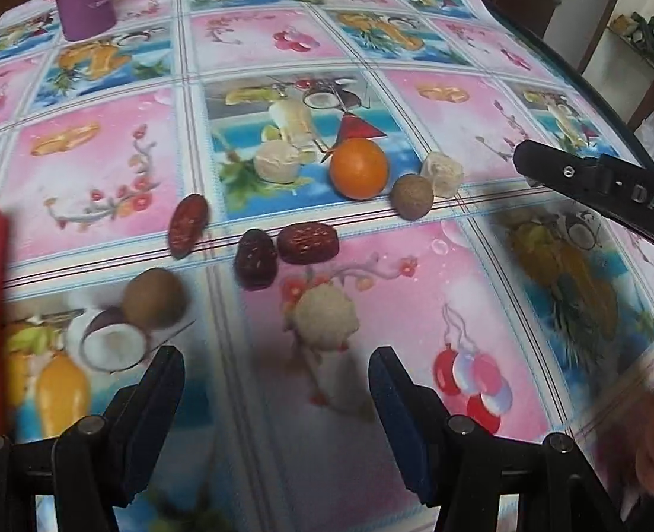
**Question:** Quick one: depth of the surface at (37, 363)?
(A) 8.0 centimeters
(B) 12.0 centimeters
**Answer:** B

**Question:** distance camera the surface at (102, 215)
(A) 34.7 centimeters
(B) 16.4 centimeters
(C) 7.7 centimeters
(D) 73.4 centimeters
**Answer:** B

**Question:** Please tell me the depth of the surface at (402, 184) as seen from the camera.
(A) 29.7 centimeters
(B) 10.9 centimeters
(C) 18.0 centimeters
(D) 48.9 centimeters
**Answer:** C

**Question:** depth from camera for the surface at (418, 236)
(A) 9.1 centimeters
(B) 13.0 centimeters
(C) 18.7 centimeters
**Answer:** C

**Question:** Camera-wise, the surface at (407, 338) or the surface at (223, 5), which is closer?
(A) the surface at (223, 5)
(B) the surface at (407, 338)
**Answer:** B

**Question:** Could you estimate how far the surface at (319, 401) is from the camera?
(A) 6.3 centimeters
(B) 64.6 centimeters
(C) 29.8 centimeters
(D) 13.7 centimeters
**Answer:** D

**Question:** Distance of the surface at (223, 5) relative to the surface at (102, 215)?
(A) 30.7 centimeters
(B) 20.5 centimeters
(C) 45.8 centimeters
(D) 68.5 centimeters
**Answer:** A

